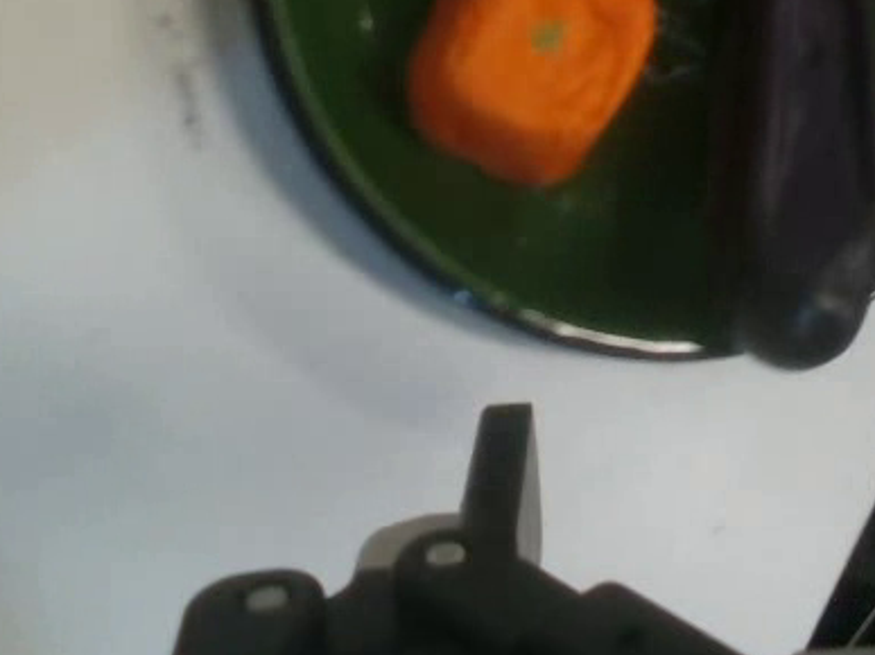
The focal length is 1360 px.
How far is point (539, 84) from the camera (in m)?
0.337
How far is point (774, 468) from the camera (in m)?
0.402
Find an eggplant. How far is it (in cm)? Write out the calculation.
Position in the image: (799, 138)
Opposite edges: (724, 49), (873, 49)
Apparent size = 873 - 724 = 149 px
Physical size ≈ 4.1 cm
Distance = focal length × physical size / apparent size = 1360 × 4.1 / 149 = 37.4 cm
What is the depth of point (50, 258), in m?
0.344
